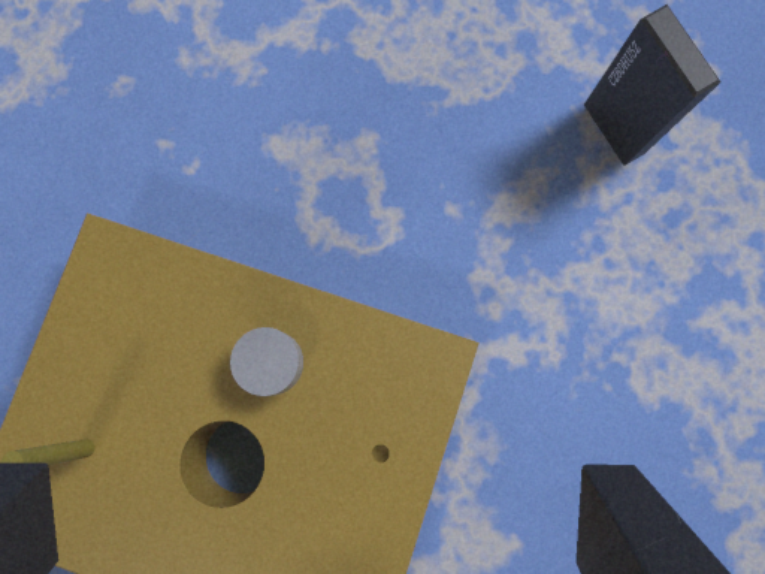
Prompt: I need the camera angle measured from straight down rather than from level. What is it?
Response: 8°.

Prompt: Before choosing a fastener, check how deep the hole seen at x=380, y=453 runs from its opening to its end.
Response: 3 mm.

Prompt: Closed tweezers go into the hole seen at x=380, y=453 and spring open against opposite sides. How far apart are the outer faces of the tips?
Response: 4 mm.

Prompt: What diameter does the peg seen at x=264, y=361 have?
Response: 16 mm.

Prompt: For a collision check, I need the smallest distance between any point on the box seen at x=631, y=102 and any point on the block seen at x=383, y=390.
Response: 70 mm.

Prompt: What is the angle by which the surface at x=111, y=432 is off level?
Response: 0°.

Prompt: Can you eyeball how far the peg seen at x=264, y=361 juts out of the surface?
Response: 10 mm.

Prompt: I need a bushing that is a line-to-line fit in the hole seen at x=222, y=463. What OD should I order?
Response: 21 mm.

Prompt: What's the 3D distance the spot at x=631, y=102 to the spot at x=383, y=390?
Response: 99 mm.

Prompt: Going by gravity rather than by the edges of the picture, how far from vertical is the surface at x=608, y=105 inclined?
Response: 0°.

